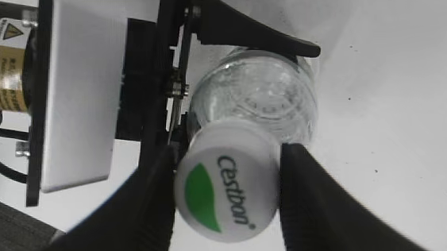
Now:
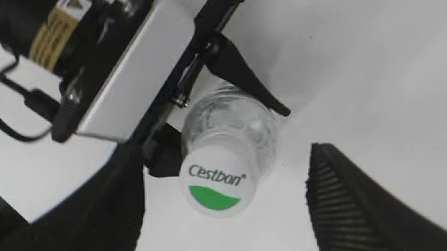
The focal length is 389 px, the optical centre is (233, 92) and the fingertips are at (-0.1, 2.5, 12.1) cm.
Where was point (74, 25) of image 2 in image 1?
[20, 55]
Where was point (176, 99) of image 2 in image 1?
[171, 91]
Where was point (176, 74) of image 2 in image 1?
[158, 62]
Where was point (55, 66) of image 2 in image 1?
[26, 106]
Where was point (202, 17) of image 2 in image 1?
out of view
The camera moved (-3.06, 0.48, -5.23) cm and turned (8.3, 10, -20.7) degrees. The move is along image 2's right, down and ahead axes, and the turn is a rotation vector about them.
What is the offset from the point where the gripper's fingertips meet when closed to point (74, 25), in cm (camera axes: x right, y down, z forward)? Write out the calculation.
Same point in image 1: (20, 55)
Lens distortion: small
With the camera's turn undone = (20, 55) rotated by (-8.3, -10, 20.7) degrees = (-51, 16)
Parallax in x = -51 - 74 = -125 px
Pixels from centre = -51 - 233 = -284 px
Depth = (focal length · move right - pixels from centre · move ahead) / parallax = (389 · (-3.06) - (-284) · (-5.23)) / (-125) = (-1190.34 - 1485.32) / (-125) = -2675.66 / (-125) = 21.4 cm
Right of the camera = (x - centre x) · depth / focal length = (74 - 233) · 21.4 / 389 = -8.7 cm
Down from the camera = (y - centre y) · depth / focal length = (25 - 92) · 21.4 / 389 = -3.7 cm
From the fingertips = (right, down, depth) - fingertips = (-8.7, -3.7, 21.4) - (-0.1, 2.5, 12.1) = (-8.6, -6.2, 9.3) cm
Would closing now pinch that exact spot? no
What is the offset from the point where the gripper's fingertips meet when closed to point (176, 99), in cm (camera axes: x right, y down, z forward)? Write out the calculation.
Same point in image 1: (171, 91)
Lens distortion: small
With the camera's turn undone = (171, 91) rotated by (-8.3, -10, 20.7) degrees = (94, 112)
Parallax in x = 94 - 176 = -82 px
Pixels from centre = 94 - 233 = -139 px
Depth = (focal length · move right - pixels from centre · move ahead) / parallax = (389 · (-3.06) - (-139) · (-5.23)) / (-82) = (-1190.34 - 726.97) / (-82) = -1917.31 / (-82) = 23.4 cm
Right of the camera = (x - centre x) · depth / focal length = (176 - 233) · 23.4 / 389 = -3.4 cm
Down from the camera = (y - centre y) · depth / focal length = (99 - 92) · 23.4 / 389 = 0.4 cm
From the fingertips = (right, down, depth) - fingertips = (-3.4, 0.4, 23.4) - (-0.1, 2.5, 12.1) = (-3.3, -2.1, 11.3) cm
Would closing now pinch that exact spot? no
